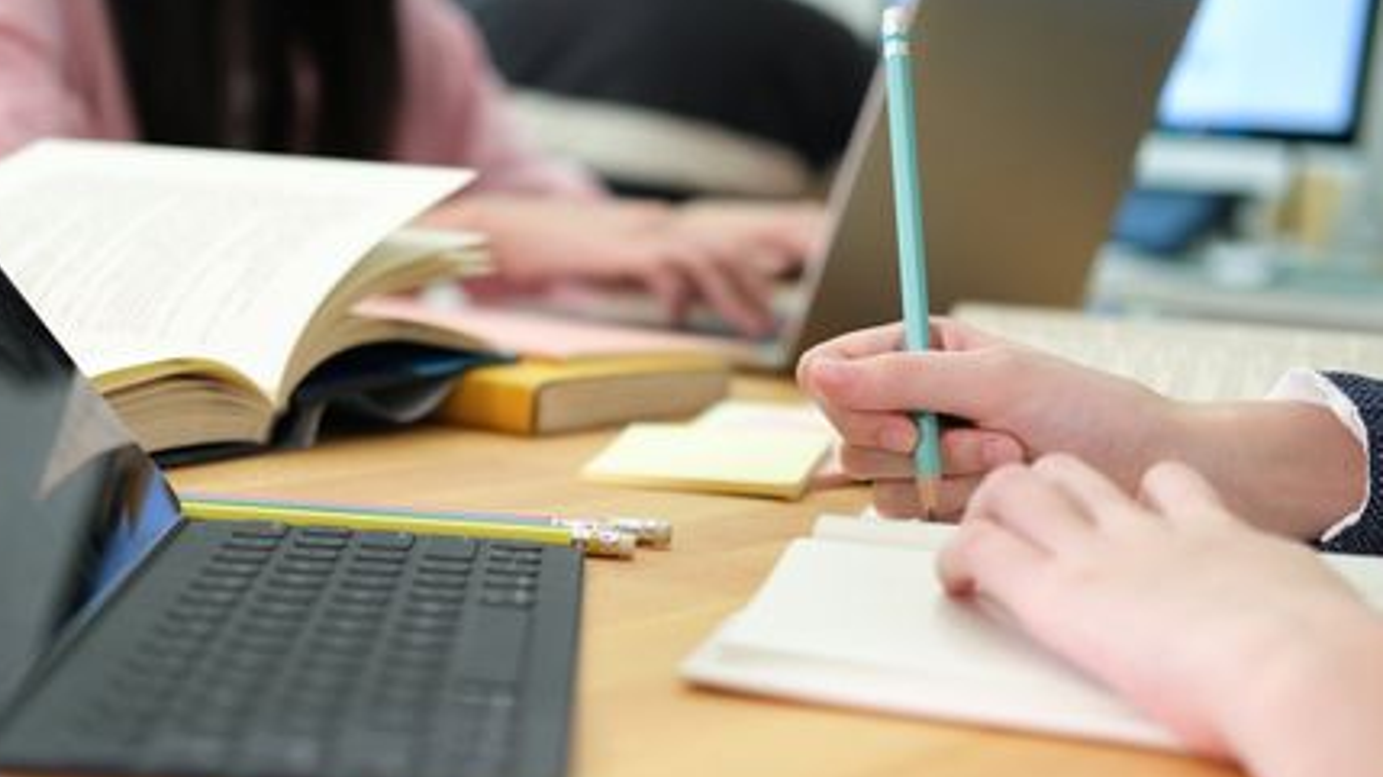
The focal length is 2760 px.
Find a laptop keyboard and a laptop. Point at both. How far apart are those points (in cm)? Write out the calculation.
Laptop keyboard: at (349, 665), depth ≈ 77.2 cm
Laptop: at (984, 153), depth ≈ 136.2 cm
Difference across the image ≈ 34.9 cm
Depth difference = 136.2 - 77.2 = 59.0 cm
Total distance = √(difference across the image² + depth difference²) = √(34.9² + 59.0²) = 68.5 cm
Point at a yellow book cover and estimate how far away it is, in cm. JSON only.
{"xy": [588, 391], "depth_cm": 121.8}
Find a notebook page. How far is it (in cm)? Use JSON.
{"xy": [904, 649], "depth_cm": 81.0}
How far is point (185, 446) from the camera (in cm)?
105.6
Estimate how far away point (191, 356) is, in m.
1.039
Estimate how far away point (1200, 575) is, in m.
0.785
